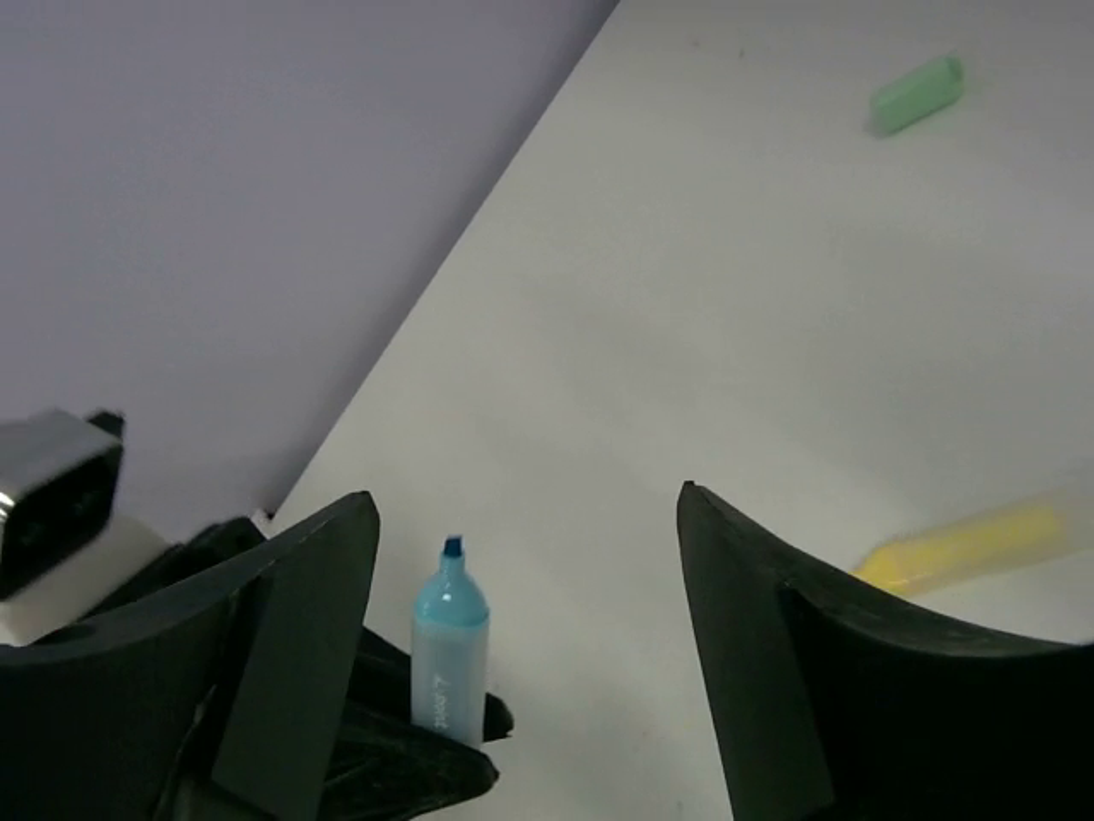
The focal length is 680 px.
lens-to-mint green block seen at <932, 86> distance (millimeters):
344
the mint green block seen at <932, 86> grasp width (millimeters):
23
